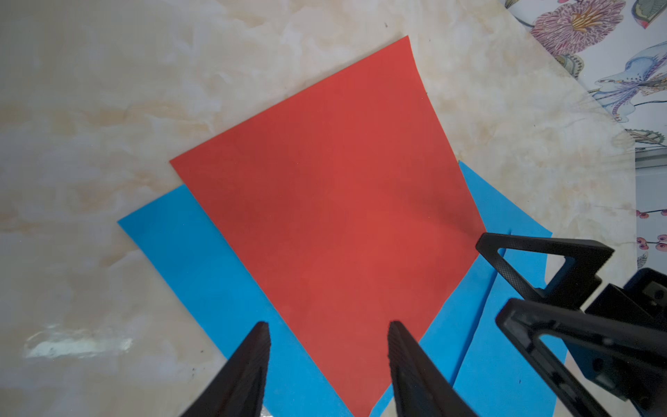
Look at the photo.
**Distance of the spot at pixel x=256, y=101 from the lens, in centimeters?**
13.6 cm.

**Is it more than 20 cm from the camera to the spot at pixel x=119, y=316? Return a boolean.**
False

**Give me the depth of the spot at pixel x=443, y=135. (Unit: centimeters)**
20.9 cm.

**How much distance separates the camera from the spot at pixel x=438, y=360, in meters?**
0.193 m.

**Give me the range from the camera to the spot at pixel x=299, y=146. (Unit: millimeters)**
146 mm.

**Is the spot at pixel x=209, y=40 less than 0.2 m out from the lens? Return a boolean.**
True

